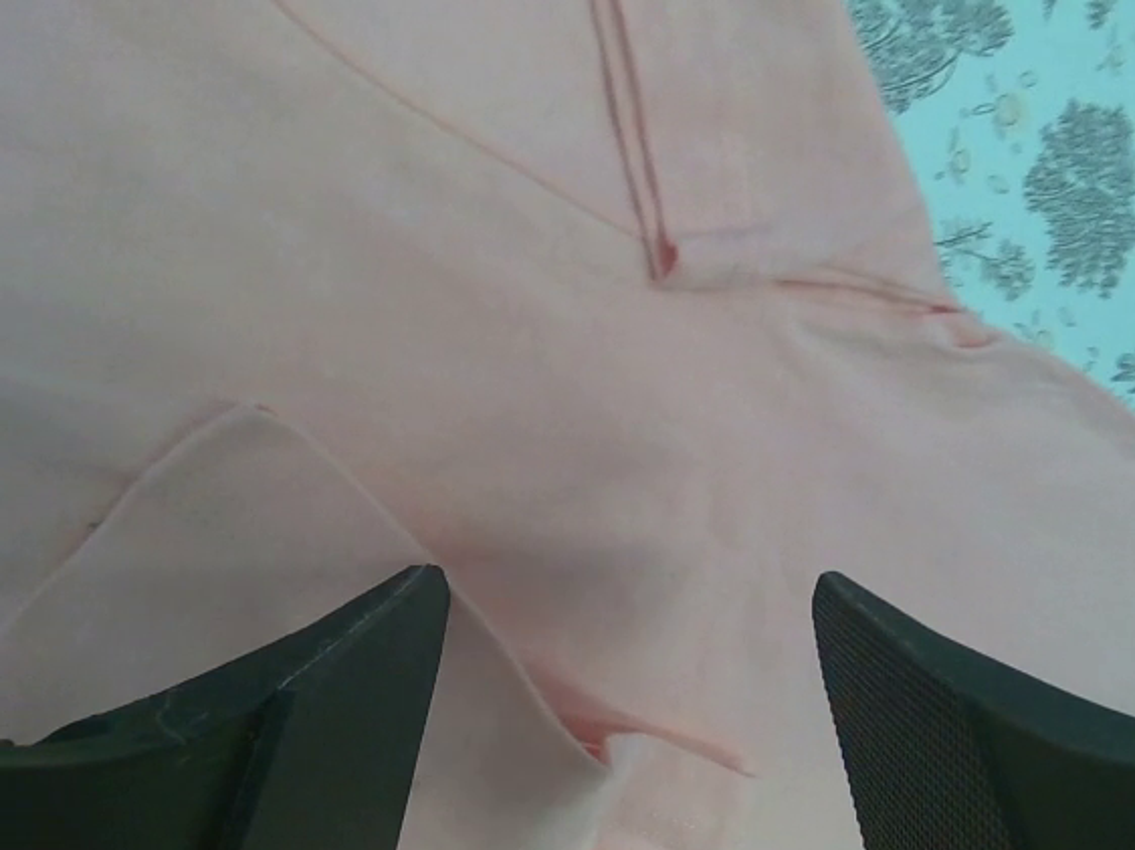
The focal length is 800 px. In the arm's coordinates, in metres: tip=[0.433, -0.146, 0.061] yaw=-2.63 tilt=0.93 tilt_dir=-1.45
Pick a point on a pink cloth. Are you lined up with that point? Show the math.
Pink cloth: pixel (366, 221)
Going straight down, the gripper lands at: (543, 561)
Gap right in the image ≈ -0.040 m
Gap up in the image ≈ 0.074 m
Image right, in the arm's axes = (cos(yaw), sin(yaw)) = (cos(-2.63), sin(-2.63)) = (-0.872, -0.490)
Image up, in the arm's axes = (-sin(yaw), cos(yaw)) = (0.490, -0.872)
Move = gap right * image right + gap up * image up = -0.040 * (-0.872, -0.490) + 0.074 * (0.490, -0.872) = (0.071, -0.045) m
Goal = tip + move = (0.433, -0.146) + (0.071, -0.045) = (0.504, -0.191) m
Distance to move = sqrt(0.071^2 + (-0.045)^2) = 0.084 m
Lined up (within 0.02 m)? 0.084 >= 0.02, so no
